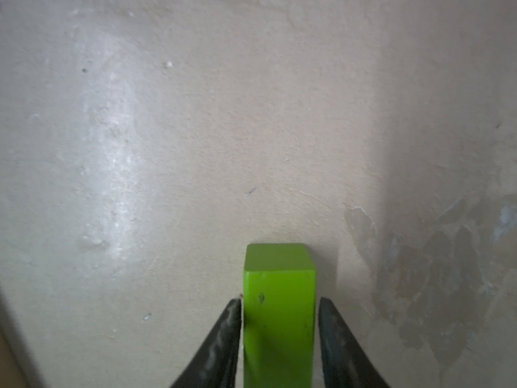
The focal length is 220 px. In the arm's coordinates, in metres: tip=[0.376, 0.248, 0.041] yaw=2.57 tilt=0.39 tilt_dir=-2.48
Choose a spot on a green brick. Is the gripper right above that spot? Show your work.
Green brick: at (280, 270)
Spot straight below the gripper: (277, 315)
Gap right in the picture ≈ 0.000 m
Gap up in the picture ≈ 0.022 m
Picture right, in the arm's axes = (cos(yaw), sin(yaw)) = (cos(2.57), sin(2.57)) = (-0.841, 0.541)
Picture up, in the arm's axes = (-sin(yaw), cos(yaw)) = (-0.541, -0.841)
Move = gap right × picture right + gap up × picture up = 0.000 × (-0.841, 0.541) + 0.022 × (-0.541, -0.841) = (-0.012, -0.019) m
Target = tip + move = (0.376, 0.248) + (-0.012, -0.019) = (0.364, 0.229) m
Length of the move = √((-0.012)² + (-0.019)²) = 0.022 m
Lined up (within 0.02 m)? 0.022 ≥ 0.02, so no
